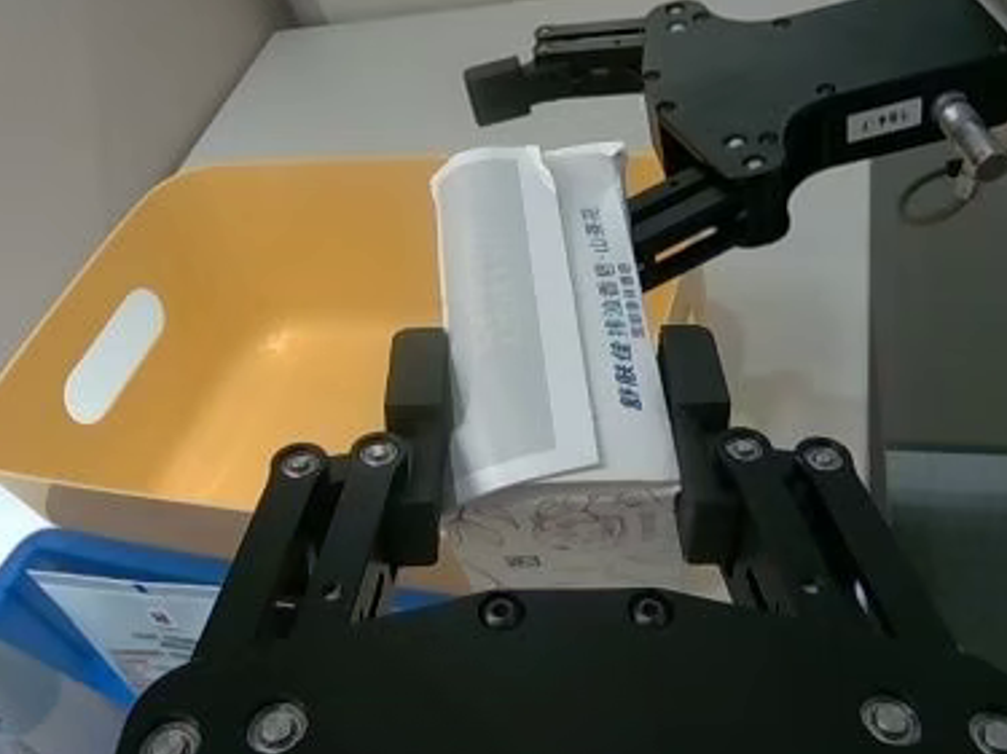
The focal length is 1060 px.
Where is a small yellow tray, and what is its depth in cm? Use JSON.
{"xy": [283, 272], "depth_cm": 55.9}
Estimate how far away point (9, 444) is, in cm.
43.9
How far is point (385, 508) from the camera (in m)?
0.14
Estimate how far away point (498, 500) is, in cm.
15.5
